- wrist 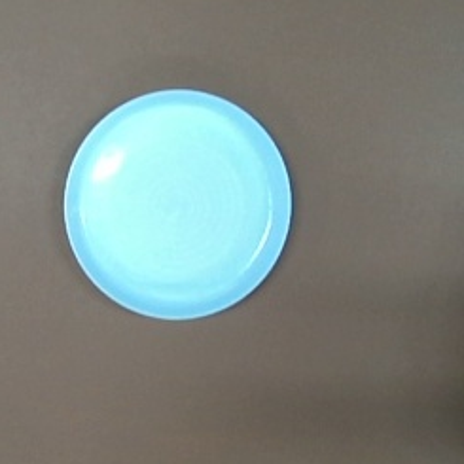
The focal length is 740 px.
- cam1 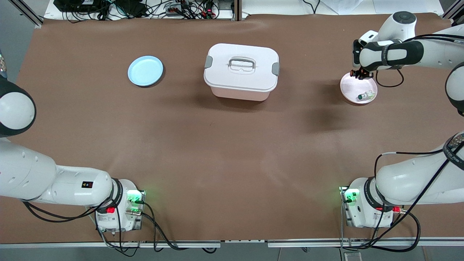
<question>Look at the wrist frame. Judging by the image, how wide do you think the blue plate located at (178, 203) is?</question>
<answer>18.8 cm</answer>
